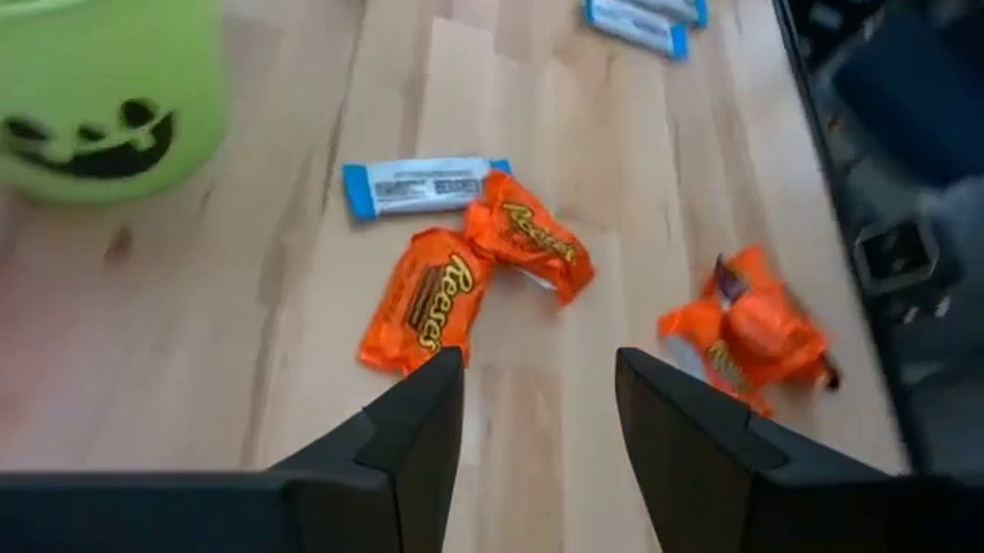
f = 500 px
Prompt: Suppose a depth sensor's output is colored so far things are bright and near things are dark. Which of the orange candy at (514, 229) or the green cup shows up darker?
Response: the green cup

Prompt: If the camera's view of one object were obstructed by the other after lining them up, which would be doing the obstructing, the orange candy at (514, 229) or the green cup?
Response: the green cup

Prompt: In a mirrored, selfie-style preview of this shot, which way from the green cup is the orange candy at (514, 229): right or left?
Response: left

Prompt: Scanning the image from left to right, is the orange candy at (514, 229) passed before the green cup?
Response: no

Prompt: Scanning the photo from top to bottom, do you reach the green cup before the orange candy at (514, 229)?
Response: yes

